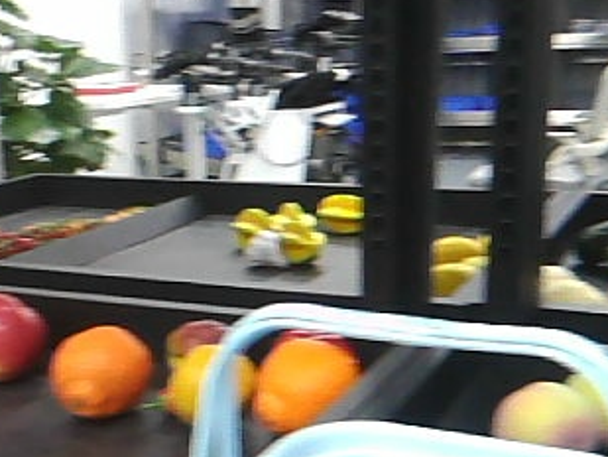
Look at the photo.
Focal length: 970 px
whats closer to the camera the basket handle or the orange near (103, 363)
the basket handle

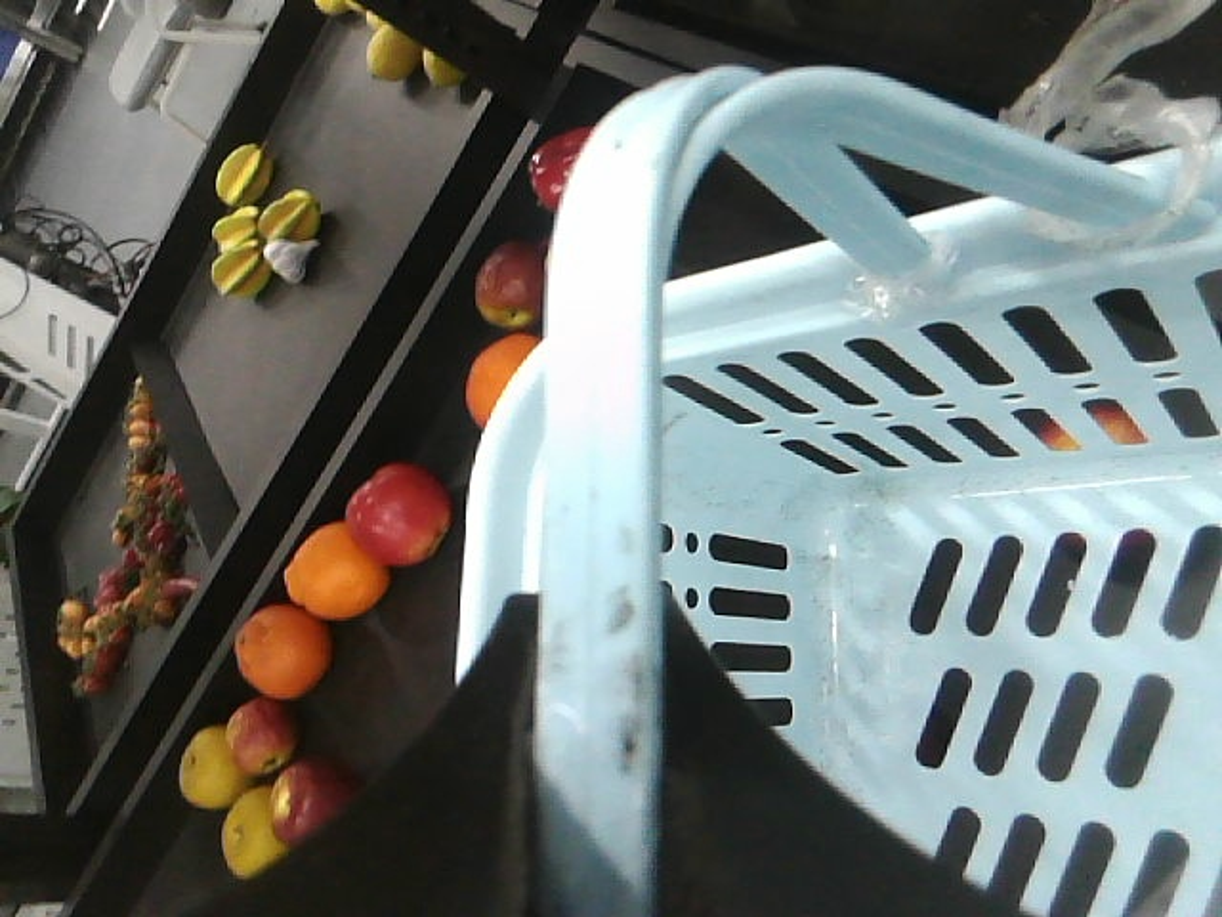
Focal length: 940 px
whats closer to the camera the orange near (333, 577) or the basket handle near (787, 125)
the basket handle

